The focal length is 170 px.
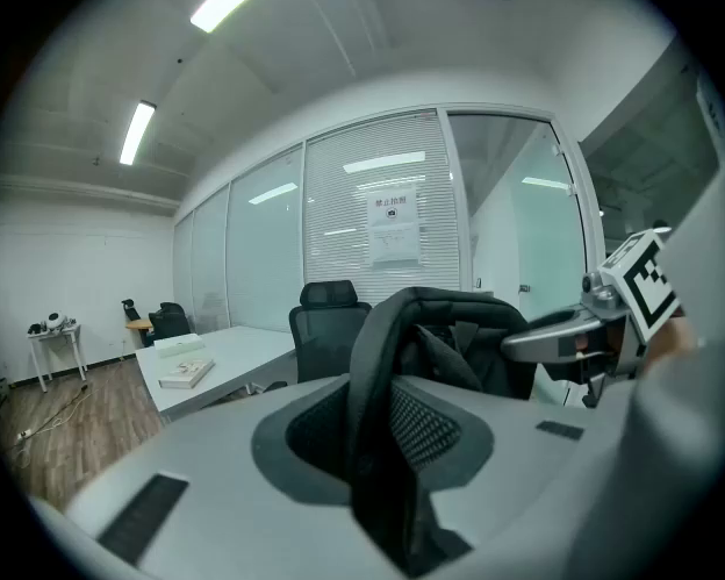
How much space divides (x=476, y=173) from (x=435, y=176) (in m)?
1.60

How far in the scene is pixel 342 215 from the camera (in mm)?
1117

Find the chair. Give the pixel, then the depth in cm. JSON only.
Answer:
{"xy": [328, 327], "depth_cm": 103.6}

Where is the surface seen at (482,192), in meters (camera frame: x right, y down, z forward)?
(1.528, -1.245, 1.794)

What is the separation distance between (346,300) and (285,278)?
1.947 ft

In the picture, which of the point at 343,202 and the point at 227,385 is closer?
the point at 227,385

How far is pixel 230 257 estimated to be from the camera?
1551 millimetres

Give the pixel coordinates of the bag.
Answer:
[458, 338]

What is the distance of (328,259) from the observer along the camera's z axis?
1178mm

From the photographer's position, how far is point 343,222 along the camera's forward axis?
111.8 centimetres

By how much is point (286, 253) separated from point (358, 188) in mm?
723

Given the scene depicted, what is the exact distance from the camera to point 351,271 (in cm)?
112.7

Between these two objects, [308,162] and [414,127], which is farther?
[308,162]

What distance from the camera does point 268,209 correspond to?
1336 mm

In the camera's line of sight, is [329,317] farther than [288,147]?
No

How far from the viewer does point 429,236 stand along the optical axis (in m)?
0.95

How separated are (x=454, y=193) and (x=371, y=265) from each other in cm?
66.8

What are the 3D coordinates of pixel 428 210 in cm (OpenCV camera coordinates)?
(38.3, -46.3, 93.5)

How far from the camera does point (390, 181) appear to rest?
0.99 m
